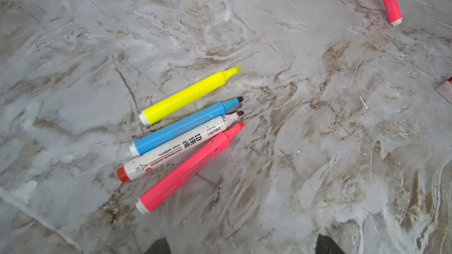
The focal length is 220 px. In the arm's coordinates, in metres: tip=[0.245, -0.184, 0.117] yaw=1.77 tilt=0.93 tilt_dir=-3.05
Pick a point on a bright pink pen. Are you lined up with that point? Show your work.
Bright pink pen: pixel (161, 191)
Where the gripper would land if lowered straight down: (228, 244)
Error right in the image ≈ -0.061 m
Error up in the image ≈ 0.039 m
Image right, in the arm's axes = (cos(yaw), sin(yaw)) = (cos(1.77), sin(1.77)) = (-0.198, 0.980)
Image up, in the arm's axes = (-sin(yaw), cos(yaw)) = (-0.980, -0.198)
Move = error right * image right + error up * image up = -0.061 * (-0.198, 0.980) + 0.039 * (-0.980, -0.198) = (-0.026, -0.068) m
Goal = tip + move = (0.245, -0.184) + (-0.026, -0.068) = (0.219, -0.252) m
Distance to move = sqrt((-0.026)^2 + (-0.068)^2) = 0.073 m
Lined up (within 0.02 m)? 0.073 >= 0.02, so no
